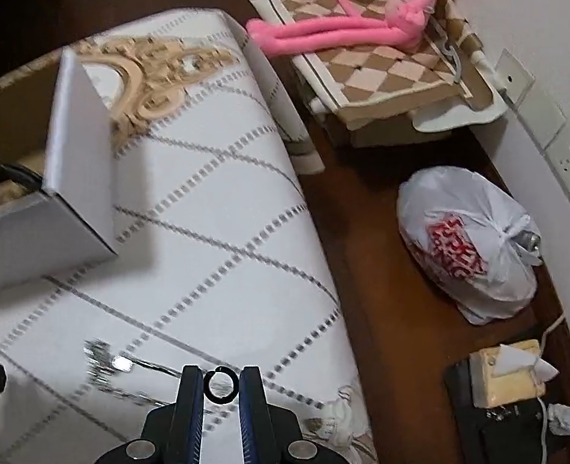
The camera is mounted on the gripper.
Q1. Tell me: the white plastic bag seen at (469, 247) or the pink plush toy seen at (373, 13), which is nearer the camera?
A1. the white plastic bag

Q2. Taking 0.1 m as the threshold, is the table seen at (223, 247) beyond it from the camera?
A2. yes

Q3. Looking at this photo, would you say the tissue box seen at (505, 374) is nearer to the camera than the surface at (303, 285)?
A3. no

